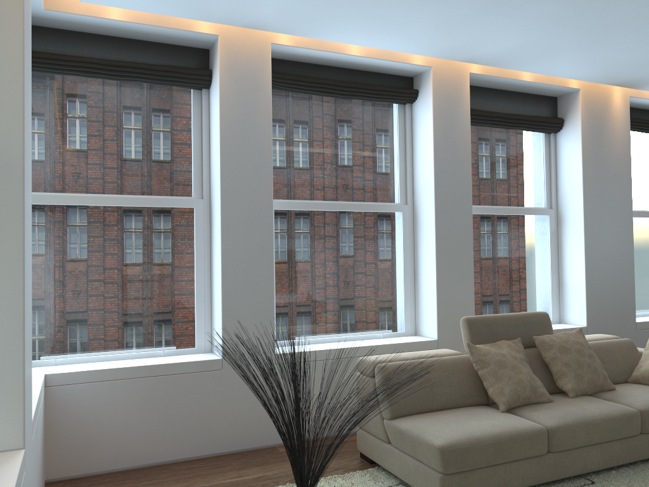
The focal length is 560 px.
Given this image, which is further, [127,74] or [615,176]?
[615,176]

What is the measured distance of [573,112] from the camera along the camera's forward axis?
5.60 metres

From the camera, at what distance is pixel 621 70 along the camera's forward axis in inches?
195

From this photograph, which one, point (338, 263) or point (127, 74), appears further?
point (338, 263)

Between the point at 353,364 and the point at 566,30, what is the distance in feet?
9.64

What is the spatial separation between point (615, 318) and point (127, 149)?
4833 mm

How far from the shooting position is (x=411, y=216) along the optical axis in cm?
507

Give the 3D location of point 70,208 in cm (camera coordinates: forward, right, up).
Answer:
(393, -178, 25)

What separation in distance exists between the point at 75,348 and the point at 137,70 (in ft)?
6.63

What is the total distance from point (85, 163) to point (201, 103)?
977 mm

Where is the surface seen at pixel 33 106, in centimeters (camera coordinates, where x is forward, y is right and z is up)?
(389, -201, 95)

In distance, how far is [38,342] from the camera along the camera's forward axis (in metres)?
3.83

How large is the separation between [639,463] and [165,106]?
411 centimetres

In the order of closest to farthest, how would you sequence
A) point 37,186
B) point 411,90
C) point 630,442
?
1. point 630,442
2. point 37,186
3. point 411,90

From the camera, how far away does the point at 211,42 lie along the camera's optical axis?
4.18 meters

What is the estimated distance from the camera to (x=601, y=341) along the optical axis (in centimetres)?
444

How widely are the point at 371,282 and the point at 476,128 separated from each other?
1.89 m

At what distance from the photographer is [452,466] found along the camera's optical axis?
118 inches

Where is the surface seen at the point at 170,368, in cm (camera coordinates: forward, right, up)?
(385, -106, -85)

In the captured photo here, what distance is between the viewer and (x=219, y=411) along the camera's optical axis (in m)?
3.98

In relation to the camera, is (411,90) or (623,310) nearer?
(411,90)

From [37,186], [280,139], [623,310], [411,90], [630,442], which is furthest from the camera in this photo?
[623,310]

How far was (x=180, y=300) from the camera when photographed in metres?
4.23
